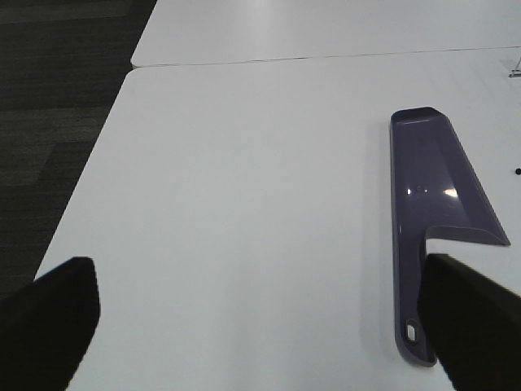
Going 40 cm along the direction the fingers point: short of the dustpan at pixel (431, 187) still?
no

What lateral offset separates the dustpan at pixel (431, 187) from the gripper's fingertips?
206 mm to the right

